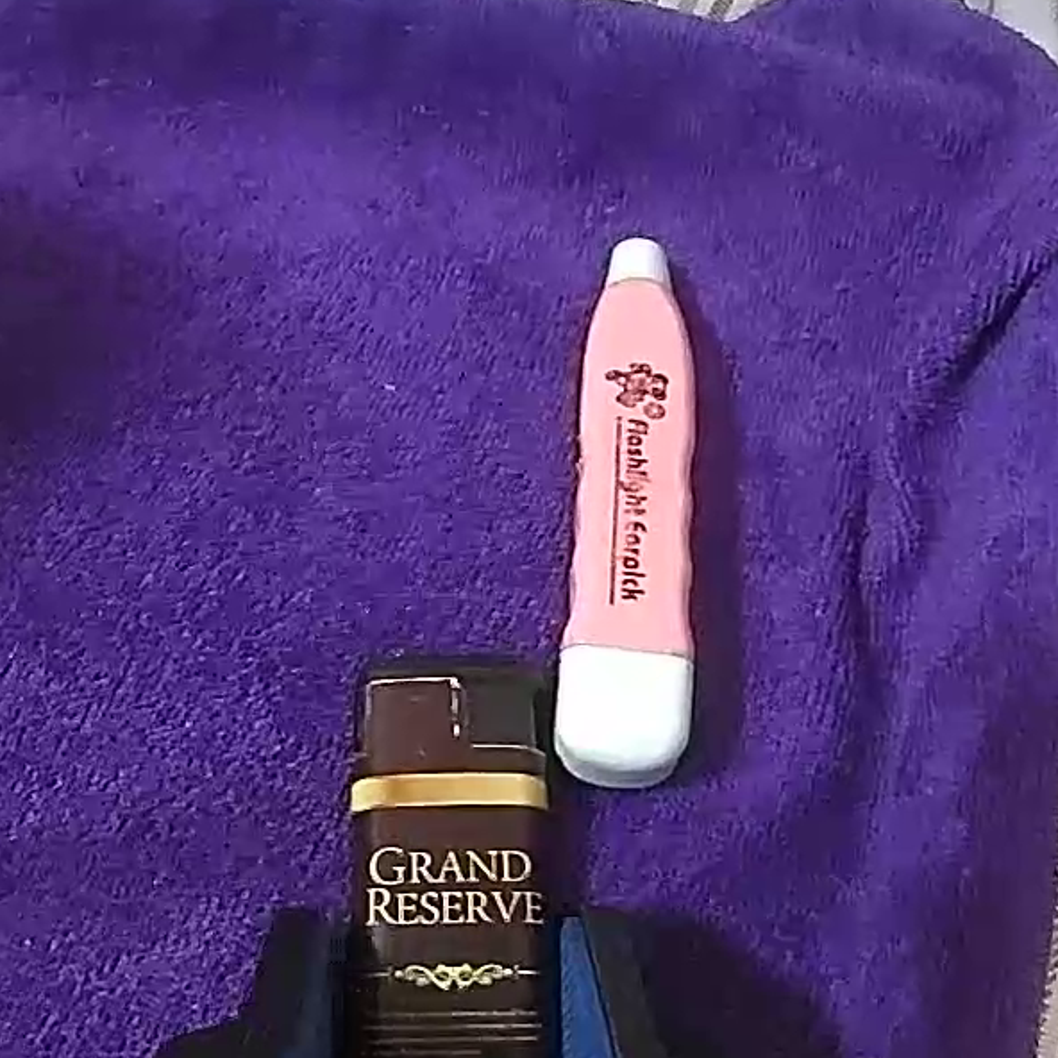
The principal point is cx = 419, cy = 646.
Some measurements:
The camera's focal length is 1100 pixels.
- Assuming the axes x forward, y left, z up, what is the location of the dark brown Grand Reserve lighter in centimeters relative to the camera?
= (11.5, -0.1, -3.5)
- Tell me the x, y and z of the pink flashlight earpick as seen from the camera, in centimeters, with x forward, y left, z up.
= (13.9, -2.4, 2.0)
